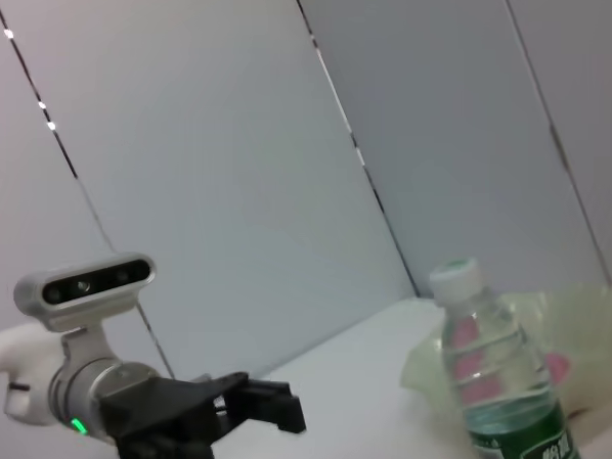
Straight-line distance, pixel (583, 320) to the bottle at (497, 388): 27.2cm.
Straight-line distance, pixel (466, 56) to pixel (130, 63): 46.8cm.
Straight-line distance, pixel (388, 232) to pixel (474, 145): 29.6cm.
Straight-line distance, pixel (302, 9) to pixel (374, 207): 32.7cm.
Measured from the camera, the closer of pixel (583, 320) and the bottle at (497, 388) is the bottle at (497, 388).
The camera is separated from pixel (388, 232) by 100.7cm.
